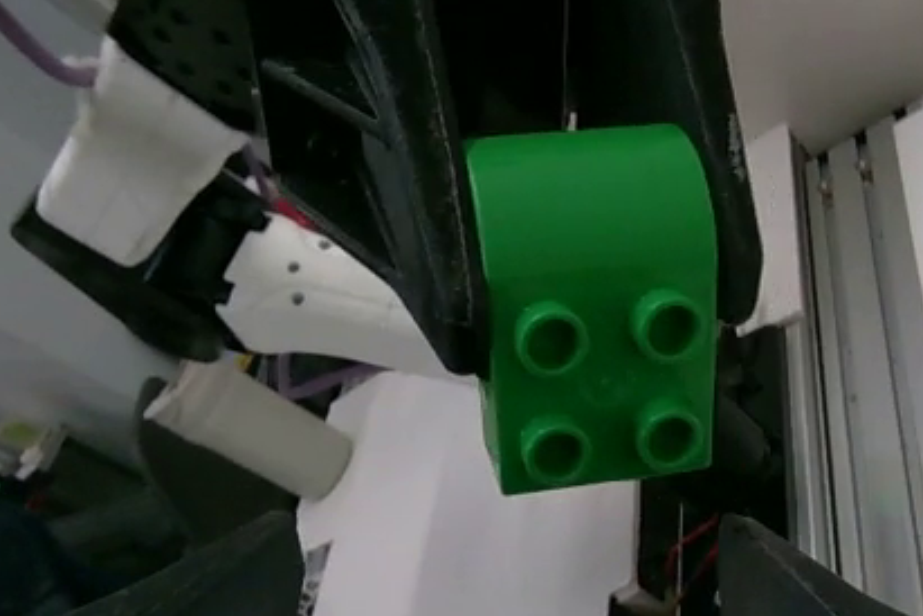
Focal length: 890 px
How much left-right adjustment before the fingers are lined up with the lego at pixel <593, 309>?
About 13 mm right.
